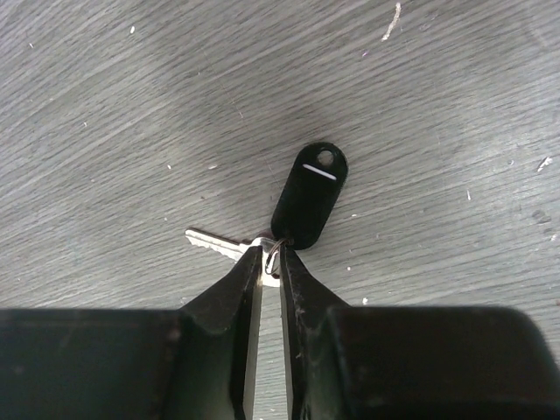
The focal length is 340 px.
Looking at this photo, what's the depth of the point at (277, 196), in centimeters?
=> Relative to the camera, the point at (277, 196) sits at a depth of 14.8 cm.
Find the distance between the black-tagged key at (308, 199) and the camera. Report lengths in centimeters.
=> In camera coordinates, the black-tagged key at (308, 199) has a depth of 14.2 cm.
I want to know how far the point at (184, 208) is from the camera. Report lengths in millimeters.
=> In this image, the depth of the point at (184, 208) is roughly 162 mm.
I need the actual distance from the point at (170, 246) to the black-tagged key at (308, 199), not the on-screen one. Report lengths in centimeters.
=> The distance separating the point at (170, 246) and the black-tagged key at (308, 199) is roughly 7.6 cm.
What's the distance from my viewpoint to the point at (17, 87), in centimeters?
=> Along the camera's viewing axis, the point at (17, 87) is 16.3 cm out.
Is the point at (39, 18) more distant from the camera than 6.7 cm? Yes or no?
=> yes
